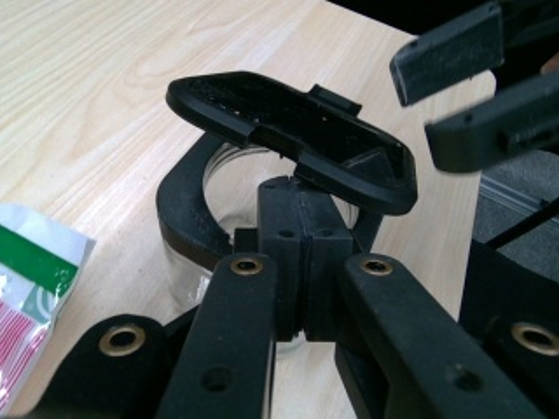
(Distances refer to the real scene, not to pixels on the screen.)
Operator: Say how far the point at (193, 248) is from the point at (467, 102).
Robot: 31.7 cm.
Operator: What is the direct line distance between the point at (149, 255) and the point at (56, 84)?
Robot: 15.3 cm.
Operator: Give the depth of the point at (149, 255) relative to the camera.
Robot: 19.9 cm.
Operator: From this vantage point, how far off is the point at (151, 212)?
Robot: 21.4 cm.
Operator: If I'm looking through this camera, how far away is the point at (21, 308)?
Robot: 12.2 cm.
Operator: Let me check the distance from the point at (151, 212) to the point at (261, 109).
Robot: 11.1 cm.
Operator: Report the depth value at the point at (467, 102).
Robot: 33.6 cm.
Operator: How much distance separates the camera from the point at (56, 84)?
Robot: 25.6 cm.
